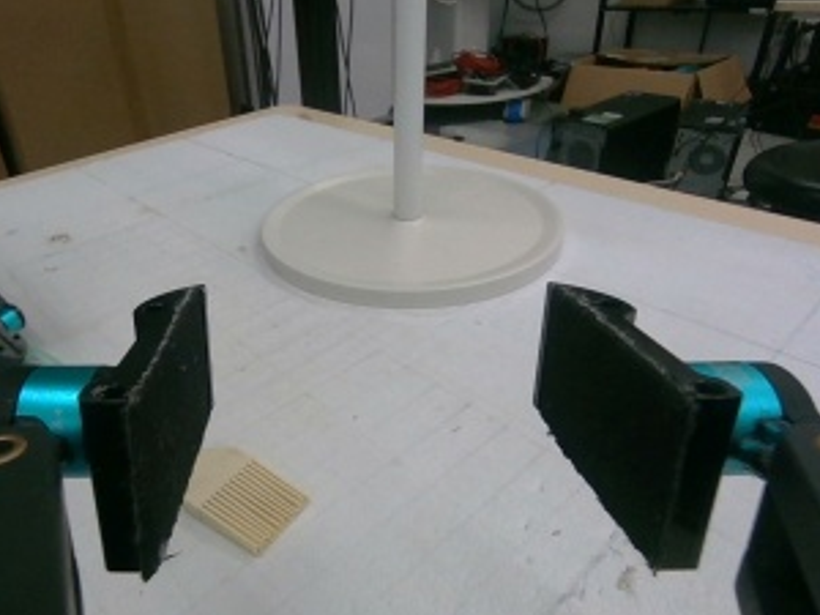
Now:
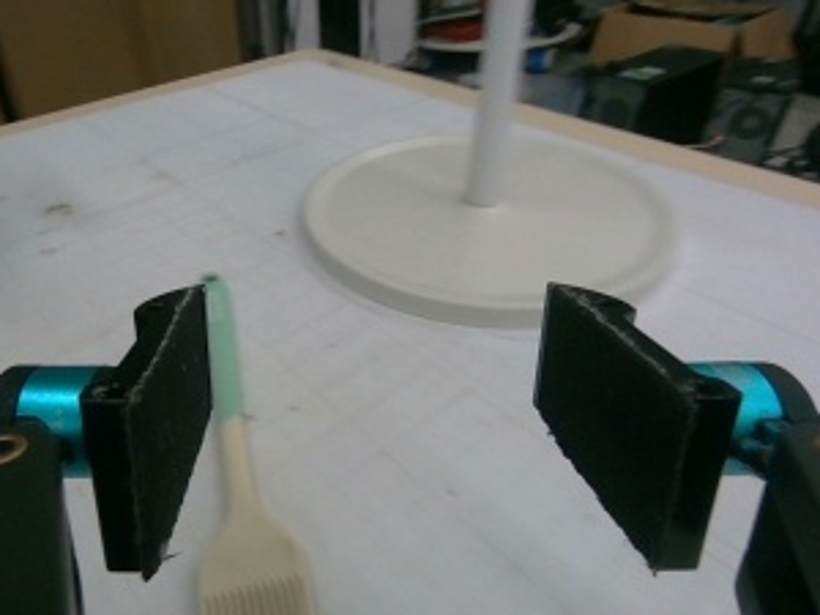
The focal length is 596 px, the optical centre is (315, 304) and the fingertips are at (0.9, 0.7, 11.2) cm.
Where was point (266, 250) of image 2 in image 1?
[230, 260]
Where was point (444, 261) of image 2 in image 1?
[370, 261]
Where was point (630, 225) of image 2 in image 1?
[522, 229]
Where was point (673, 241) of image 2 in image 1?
[557, 240]
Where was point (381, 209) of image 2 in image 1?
[325, 225]
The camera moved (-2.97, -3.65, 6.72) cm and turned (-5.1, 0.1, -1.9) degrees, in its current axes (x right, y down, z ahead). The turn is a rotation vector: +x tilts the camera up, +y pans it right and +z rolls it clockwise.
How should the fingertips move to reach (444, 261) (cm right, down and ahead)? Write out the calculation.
Match in image 1: (370, 261)
Lens distortion: small
Without the rotation = (370, 261) rotated by (5.1, -0.1, 1.9) degrees = (372, 209)
Shift in x = 372 − 444 = -72 px
Pixels from centre = 372 − 315 = 57 px
Depth = (focal length × move right − pixels from centre × move ahead) ÷ shift = (596 × (-2.97) − 57 × 6.72) ÷ (-72) = (-1770.12 − 383.04) ÷ (-72) = -2153.16 ÷ (-72) = 29.9 cm
Right of the camera = (x − centre x) × depth ÷ focal length = (444 − 315) × 29.9 ÷ 596 = 6.5 cm
Down from the camera = (y − centre y) × depth ÷ focal length = (261 − 304) × 29.9 ÷ 596 = -2.2 cm
Offset = (right, down, depth) − fingertips = (6.5, -2.2, 29.9) − (0.9, 0.7, 11.2) = (5.6, -2.9, 18.7) cm
Between the fingers? no
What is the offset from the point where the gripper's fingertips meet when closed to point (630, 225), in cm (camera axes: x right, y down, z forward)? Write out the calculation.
Match in image 1: (522, 229)
Lens distortion: small
Without the rotation = (522, 229) rotated by (5.1, -0.1, 1.9) degrees = (527, 181)
Shift in x = 527 − 630 = -103 px
Pixels from centre = 527 − 315 = 212 px
Depth = (focal length × move right − pixels from centre × move ahead) ÷ shift = (596 × (-2.97) − 212 × 6.72) ÷ (-103) = (-1770.12 − 1424.64) ÷ (-103) = -3194.76 ÷ (-103) = 31.0 cm
Right of the camera = (x − centre x) × depth ÷ focal length = (630 − 315) × 31.0 ÷ 596 = 16.4 cm
Down from the camera = (y − centre y) × depth ÷ focal length = (225 − 304) × 31.0 ÷ 596 = -4.1 cm
Offset = (right, down, depth) − fingertips = (16.4, -4.1, 31.0) − (0.9, 0.7, 11.2) = (15.5, -4.8, 19.8) cm
Between the fingers? no
